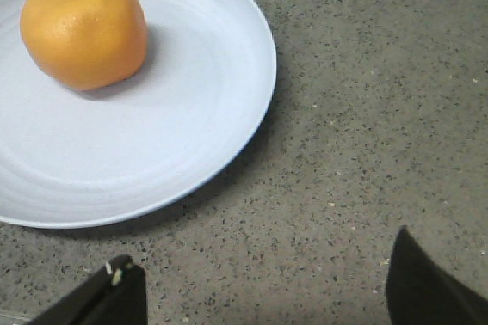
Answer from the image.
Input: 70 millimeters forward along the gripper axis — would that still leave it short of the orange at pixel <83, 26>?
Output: yes
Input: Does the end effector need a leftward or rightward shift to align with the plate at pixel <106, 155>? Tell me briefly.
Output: Left.
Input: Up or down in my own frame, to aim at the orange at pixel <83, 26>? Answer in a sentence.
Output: The gripper should go up.
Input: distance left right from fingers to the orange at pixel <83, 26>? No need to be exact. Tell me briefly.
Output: Probably 102 millimeters left.
